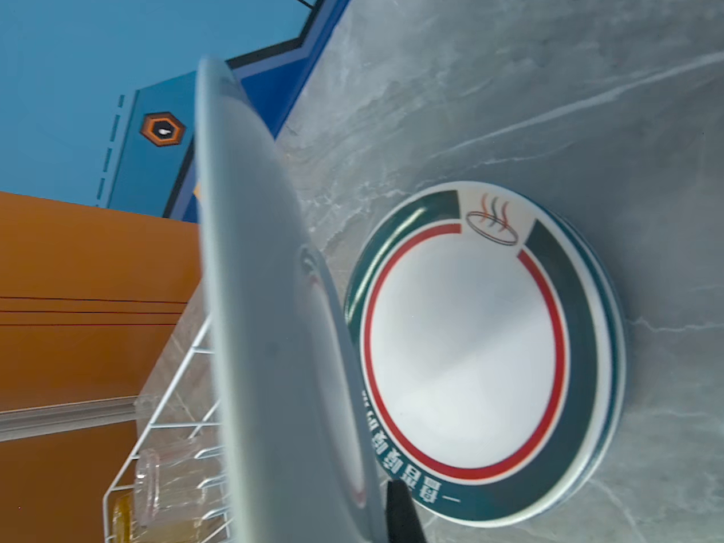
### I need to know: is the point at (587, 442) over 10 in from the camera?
No.

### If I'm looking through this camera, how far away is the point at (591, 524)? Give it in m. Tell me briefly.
The range from the camera to the point at (591, 524) is 0.191 m.

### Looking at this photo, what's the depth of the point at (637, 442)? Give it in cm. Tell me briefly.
The z-distance from the camera to the point at (637, 442) is 17.9 cm.

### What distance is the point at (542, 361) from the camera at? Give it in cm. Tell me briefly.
The point at (542, 361) lies at roughly 19.4 cm from the camera.

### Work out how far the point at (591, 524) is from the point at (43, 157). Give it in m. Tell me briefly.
Between the point at (591, 524) and the point at (43, 157), the distance is 0.574 m.

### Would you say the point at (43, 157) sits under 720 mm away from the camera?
Yes.

